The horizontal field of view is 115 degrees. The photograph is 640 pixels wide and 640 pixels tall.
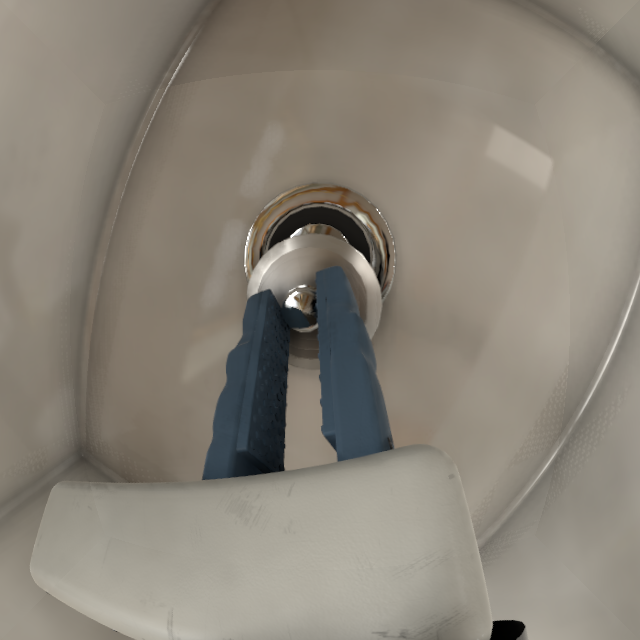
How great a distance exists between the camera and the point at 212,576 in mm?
42

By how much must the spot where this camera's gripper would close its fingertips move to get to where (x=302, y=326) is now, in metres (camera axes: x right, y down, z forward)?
(-0.009, 0.015, -0.003)

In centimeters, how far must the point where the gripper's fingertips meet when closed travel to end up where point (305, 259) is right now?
2.1

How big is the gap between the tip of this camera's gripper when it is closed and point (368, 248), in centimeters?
5.7

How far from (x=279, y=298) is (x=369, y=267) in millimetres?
45

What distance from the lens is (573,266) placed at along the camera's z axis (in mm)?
161

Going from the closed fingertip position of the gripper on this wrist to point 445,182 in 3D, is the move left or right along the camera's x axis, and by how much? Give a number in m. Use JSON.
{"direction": "right", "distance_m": 0.072}

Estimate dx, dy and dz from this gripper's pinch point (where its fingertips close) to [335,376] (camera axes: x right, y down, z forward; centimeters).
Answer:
(0.3, 2.7, -5.4)

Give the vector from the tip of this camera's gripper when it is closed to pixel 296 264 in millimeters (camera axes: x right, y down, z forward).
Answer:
(-12, -14, 12)

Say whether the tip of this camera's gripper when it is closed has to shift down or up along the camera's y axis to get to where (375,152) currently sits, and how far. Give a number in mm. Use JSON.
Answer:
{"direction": "up", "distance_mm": 86}

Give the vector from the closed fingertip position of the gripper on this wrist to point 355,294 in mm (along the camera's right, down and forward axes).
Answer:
(15, 0, 10)

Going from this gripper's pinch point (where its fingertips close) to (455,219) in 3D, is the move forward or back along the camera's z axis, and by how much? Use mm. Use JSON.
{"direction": "forward", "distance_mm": 32}

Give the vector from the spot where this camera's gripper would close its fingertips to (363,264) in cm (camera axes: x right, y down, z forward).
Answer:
(1.9, -1.4, 0.9)

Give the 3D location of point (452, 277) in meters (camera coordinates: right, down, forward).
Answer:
(0.078, -0.025, 0.175)

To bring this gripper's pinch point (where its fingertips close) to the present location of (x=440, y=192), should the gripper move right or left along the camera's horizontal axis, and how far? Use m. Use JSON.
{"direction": "right", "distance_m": 0.069}

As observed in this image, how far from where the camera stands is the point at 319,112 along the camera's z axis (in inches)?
6.54

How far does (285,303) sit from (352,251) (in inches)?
1.60

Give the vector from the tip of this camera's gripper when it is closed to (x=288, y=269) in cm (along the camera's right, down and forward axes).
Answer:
(-1.6, -1.2, 1.3)

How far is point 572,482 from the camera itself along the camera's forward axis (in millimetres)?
152

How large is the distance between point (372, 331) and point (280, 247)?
0.060m
